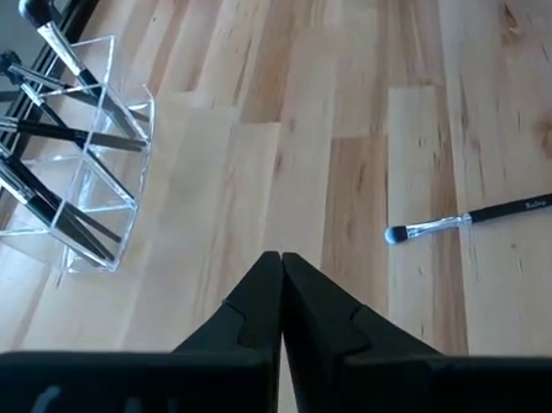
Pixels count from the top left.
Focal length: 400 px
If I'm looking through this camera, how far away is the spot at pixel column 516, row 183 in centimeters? Approx. 27 cm.
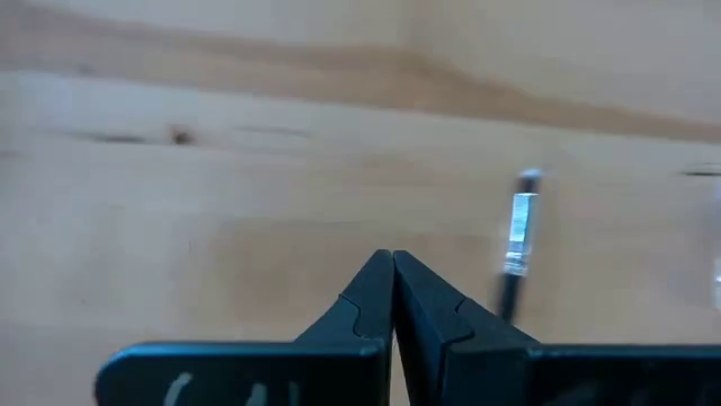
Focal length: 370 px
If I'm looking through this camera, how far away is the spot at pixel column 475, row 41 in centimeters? Approx. 14 cm.
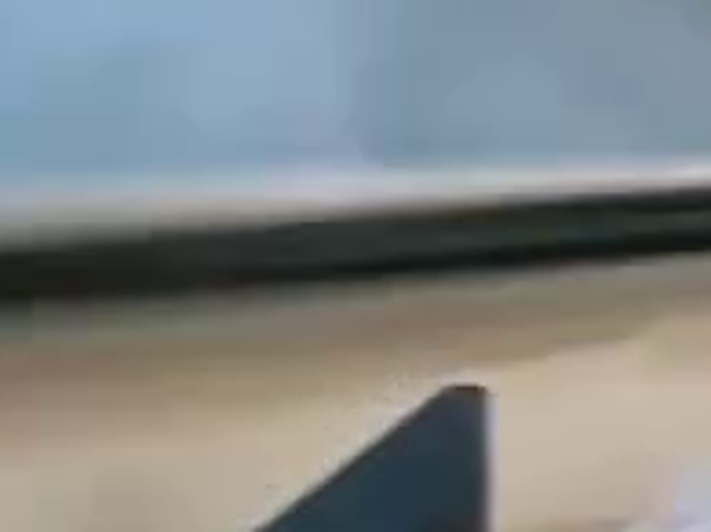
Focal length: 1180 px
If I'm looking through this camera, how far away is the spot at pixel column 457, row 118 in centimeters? Approx. 165 cm.
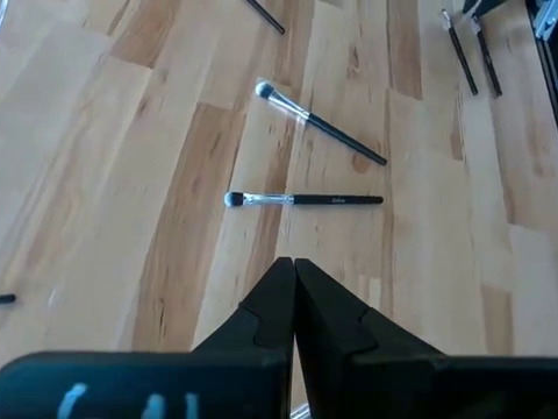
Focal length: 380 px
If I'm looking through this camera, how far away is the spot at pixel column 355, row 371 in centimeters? Approx. 6 cm.
